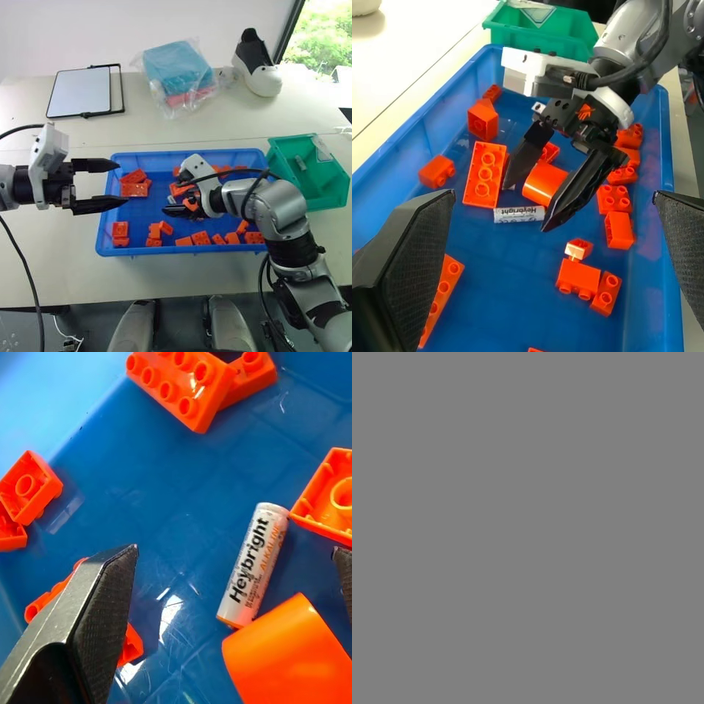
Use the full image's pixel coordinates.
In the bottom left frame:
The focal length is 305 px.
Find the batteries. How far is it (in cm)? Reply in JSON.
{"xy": [253, 563], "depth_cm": 12.2}
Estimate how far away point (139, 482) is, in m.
0.168
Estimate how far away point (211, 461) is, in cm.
15.3
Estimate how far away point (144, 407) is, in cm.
17.7
